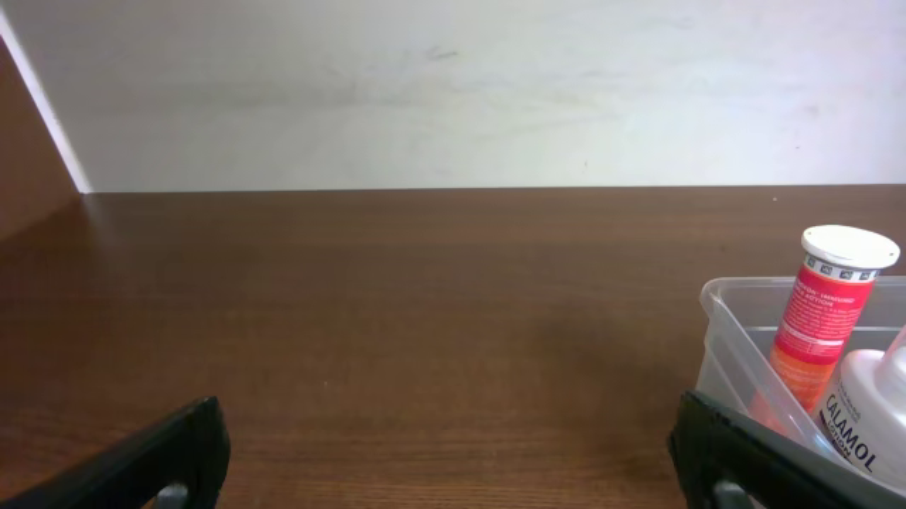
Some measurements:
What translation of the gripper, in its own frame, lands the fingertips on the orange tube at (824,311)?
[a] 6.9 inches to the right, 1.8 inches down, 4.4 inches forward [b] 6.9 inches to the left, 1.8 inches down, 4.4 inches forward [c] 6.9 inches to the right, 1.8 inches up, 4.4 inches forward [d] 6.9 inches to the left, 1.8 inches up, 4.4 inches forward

a

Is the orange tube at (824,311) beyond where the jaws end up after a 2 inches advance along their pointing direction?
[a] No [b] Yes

b

